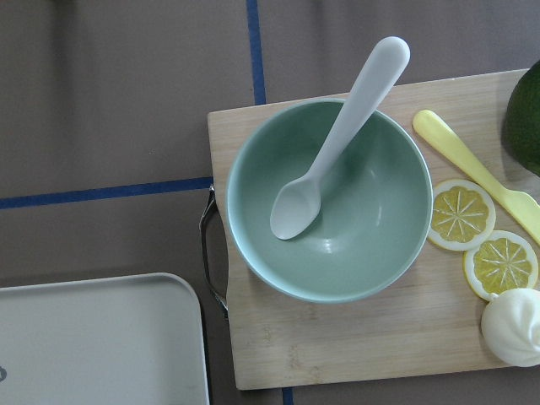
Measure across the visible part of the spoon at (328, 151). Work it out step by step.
Physical size ≈ 16.1 cm
Edge pixels: (278, 237), (397, 37)
Size in the image = √((397 − 278)² + (237 − 37)²) = 233 px
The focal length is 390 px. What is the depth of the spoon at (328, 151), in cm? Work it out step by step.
Distance = focal length × physical size ÷ size in the image = 390 × 16.1 ÷ 233 = 26.9 cm
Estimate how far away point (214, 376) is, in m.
0.345
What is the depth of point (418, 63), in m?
0.345
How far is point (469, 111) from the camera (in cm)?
32.5
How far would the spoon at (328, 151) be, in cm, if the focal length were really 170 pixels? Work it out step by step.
Distance = focal length × physical size ÷ size in the image = 170 × 16.1 ÷ 233 = 11.7 cm
